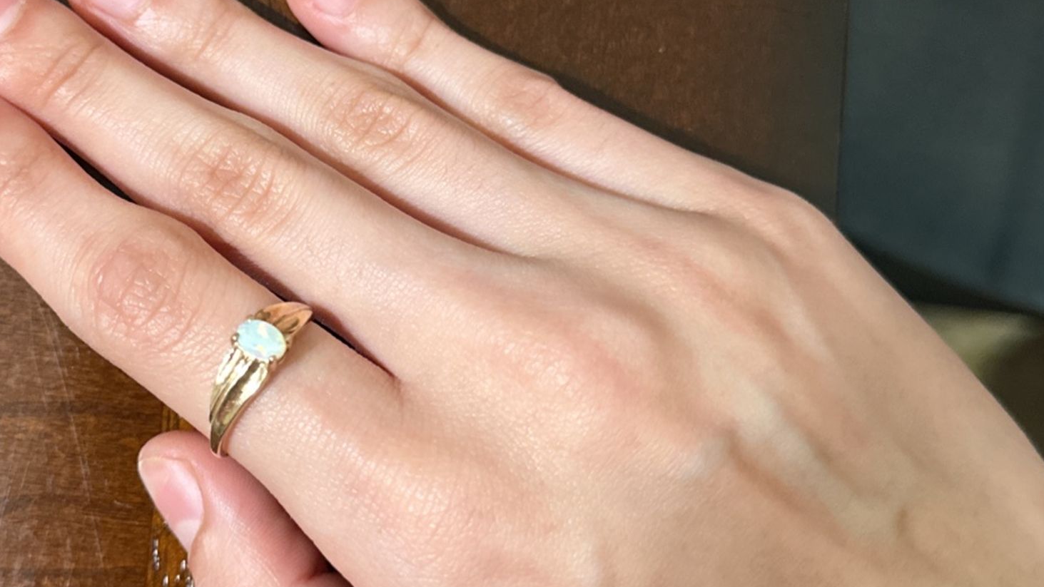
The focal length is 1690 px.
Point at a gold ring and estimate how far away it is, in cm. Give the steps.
Location: (251, 362)
Edge pixels: (210, 446), (290, 302)
Size in pixels = sqrt((290 - 210)**2 + (446 - 302)**2) = 165 px
Physical size ~ 1.9 cm
Depth = focal length * physical size / size in pixels = 1690 * 1.9 / 165 = 19.5 cm
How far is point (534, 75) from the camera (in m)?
0.222
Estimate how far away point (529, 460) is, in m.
0.197
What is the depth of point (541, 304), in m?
0.204
